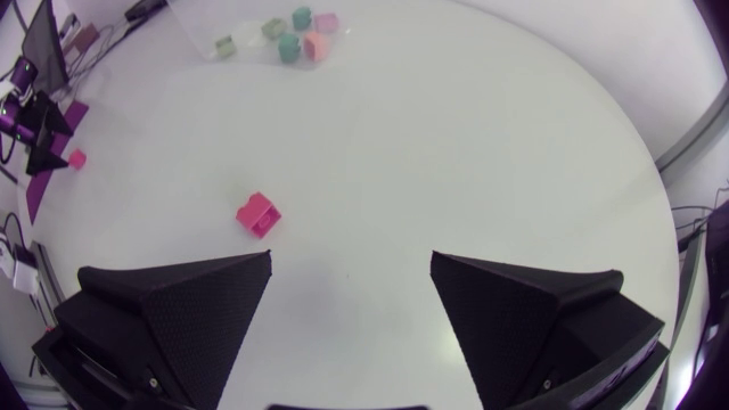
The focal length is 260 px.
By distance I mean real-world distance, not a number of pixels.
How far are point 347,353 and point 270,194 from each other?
16.7cm

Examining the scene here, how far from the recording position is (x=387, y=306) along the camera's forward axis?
0.20 metres

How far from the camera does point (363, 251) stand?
22.6cm

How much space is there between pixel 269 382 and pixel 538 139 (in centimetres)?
41.2

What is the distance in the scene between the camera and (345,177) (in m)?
0.26

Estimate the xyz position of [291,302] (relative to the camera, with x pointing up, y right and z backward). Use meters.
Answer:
(-0.096, -0.055, -0.207)

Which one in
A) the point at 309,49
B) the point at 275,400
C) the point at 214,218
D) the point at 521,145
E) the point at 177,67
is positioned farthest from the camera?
the point at 177,67

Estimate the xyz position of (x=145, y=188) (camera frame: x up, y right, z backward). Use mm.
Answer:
(5, -273, -258)

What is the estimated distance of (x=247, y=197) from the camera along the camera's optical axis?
25.0 cm

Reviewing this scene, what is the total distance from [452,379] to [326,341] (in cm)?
11.9

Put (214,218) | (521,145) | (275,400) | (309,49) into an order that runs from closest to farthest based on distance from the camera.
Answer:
(275,400), (214,218), (521,145), (309,49)

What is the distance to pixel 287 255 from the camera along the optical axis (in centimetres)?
22.5

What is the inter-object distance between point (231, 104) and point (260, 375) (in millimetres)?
320

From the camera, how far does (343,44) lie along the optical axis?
354mm

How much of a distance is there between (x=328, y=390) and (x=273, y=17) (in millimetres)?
402

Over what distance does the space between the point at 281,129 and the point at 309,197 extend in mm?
95

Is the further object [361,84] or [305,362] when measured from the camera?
[361,84]

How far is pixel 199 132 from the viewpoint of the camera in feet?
0.95

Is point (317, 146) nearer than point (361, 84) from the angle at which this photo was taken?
Yes

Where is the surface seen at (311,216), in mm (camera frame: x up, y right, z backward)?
(-23, -40, -240)

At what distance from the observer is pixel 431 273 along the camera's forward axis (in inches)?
4.18

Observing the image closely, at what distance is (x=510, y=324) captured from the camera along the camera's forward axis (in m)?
0.05

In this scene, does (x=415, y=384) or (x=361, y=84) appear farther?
(x=361, y=84)
